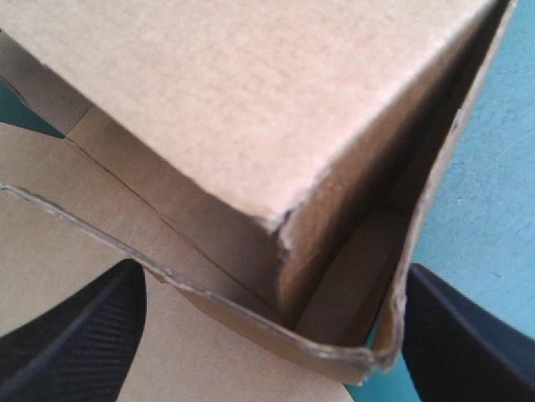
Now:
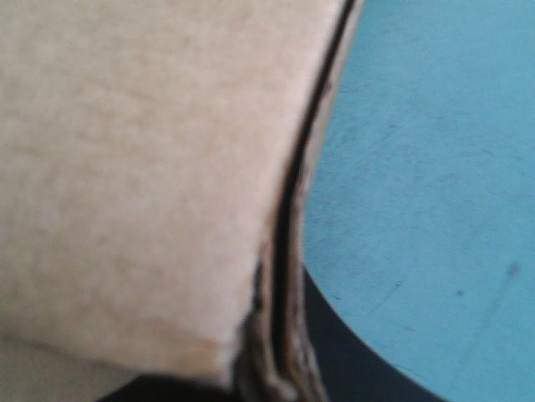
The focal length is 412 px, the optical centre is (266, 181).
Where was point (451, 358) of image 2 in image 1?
out of view
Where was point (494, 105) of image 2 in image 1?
out of view
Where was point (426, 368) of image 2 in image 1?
out of view
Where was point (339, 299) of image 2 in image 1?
[493, 274]
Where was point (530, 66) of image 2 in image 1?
out of view
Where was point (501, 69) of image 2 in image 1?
out of view
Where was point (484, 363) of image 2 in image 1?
out of view
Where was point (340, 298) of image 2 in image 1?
[494, 274]
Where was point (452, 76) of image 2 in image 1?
out of view
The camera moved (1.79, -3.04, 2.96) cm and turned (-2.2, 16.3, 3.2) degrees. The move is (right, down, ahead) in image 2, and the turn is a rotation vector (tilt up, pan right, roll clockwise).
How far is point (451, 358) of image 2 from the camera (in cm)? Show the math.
In image 1: out of view, so can't triangulate
Estimated depth ≈ 23.9 cm
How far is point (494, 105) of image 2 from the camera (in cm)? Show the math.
In image 1: out of view, so can't triangulate
Estimated depth ≈ 29.2 cm
